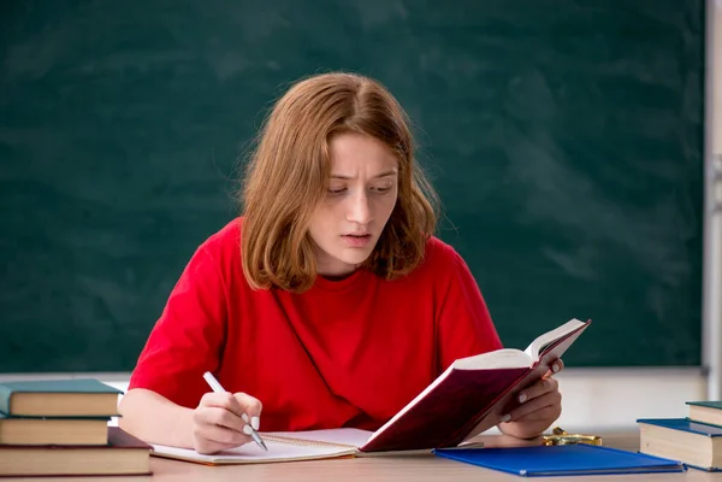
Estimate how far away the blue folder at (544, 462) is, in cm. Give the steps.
Edges: (450, 459), (677, 461)
Actual span ≈ 27.2 cm
Apparent span = √((677 − 450)² + (461 − 459)²) = 227 px
Focal length ≈ 1740 px
Depth = focal length × actual span / apparent span = 1740 × 27.2 / 227 = 208.5 cm
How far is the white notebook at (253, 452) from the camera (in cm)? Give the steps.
Edges: (151, 454), (366, 441)
Actual span ≈ 26.3 cm
Apparent span = √((366 − 151)² + (454 − 441)²) = 215 px
Depth = focal length × actual span / apparent span = 1740 × 26.3 / 215 = 212.8 cm
